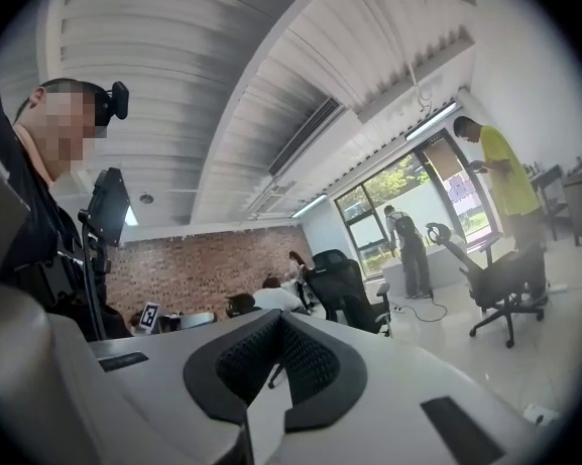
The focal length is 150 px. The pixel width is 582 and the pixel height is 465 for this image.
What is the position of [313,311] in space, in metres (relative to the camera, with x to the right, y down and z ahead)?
(0.762, 2.601, 4.716)

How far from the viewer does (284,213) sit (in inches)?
262.91

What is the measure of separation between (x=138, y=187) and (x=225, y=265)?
322.0 cm

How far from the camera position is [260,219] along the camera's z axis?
19.776 feet

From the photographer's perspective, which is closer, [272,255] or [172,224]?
[172,224]

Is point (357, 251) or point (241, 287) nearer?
point (241, 287)

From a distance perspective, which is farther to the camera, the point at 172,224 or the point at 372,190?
the point at 372,190

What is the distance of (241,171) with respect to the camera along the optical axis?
3.306 meters

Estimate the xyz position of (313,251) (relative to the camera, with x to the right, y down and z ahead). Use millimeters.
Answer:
(1059, 912, 7185)

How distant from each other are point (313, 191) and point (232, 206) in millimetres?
3101

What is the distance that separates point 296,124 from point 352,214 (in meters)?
4.425

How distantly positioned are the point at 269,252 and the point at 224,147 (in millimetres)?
4078

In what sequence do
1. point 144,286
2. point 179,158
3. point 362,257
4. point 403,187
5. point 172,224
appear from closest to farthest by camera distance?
1. point 179,158
2. point 144,286
3. point 172,224
4. point 403,187
5. point 362,257

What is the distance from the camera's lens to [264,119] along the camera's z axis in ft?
7.266

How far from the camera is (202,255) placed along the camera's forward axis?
409.7 cm

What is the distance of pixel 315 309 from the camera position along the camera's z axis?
4.841m

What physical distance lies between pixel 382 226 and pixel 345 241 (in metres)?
1.536

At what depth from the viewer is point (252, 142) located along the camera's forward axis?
2.614 metres

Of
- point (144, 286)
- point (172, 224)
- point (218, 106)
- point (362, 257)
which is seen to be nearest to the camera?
point (218, 106)

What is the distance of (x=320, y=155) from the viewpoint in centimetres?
309.9

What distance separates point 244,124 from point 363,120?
2.517m

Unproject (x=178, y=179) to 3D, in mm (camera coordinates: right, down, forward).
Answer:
(-2397, -1149, 2631)

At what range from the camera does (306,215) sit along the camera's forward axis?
7229 millimetres
